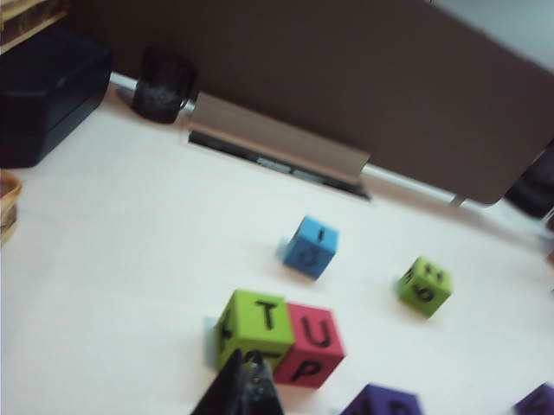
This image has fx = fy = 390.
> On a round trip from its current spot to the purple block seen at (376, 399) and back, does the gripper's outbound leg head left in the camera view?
no
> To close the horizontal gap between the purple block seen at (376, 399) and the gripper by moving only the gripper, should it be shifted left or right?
right
